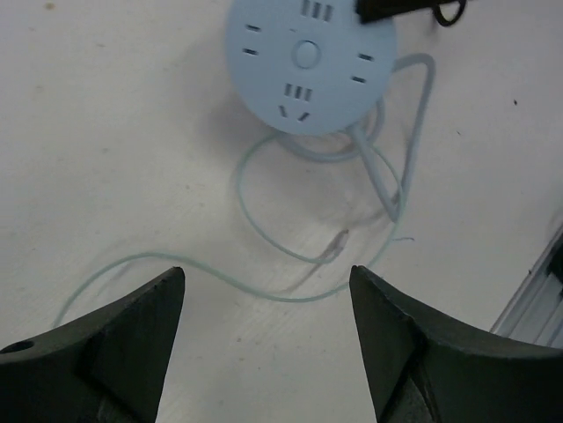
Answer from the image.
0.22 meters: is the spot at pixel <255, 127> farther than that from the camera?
Yes.
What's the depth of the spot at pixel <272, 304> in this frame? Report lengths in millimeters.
About 294 millimeters.
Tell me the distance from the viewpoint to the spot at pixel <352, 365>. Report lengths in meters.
0.307 meters from the camera.
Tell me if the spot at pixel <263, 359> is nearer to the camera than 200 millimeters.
No.
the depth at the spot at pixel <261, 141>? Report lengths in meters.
Somewhere near 0.307 meters.
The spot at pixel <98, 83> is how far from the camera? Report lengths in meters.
0.277 meters or so.
